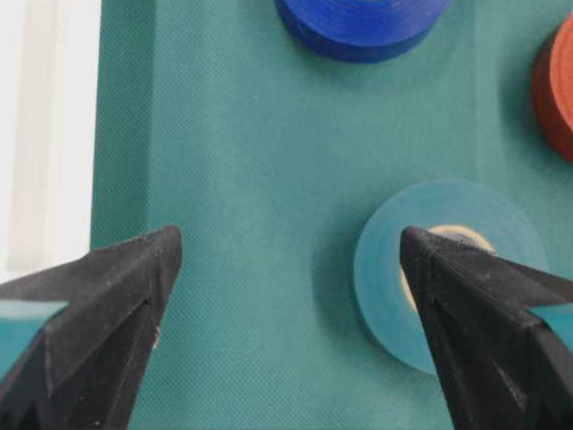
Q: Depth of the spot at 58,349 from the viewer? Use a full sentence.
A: From the lens, the spot at 58,349 is about 100 mm away.
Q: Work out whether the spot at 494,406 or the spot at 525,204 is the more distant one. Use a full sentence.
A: Of the pair the spot at 494,406 and the spot at 525,204, the one farther out is the spot at 525,204.
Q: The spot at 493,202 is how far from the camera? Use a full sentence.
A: Relative to the camera, the spot at 493,202 sits at a depth of 234 mm.
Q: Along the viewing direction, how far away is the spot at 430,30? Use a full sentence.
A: The picture puts the spot at 430,30 at a depth of 257 mm.
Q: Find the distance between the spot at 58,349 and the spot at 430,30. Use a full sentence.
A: As the crow flies, the spot at 58,349 to the spot at 430,30 is 206 mm.
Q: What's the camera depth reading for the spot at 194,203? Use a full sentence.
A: Along the camera's viewing axis, the spot at 194,203 is 246 mm out.
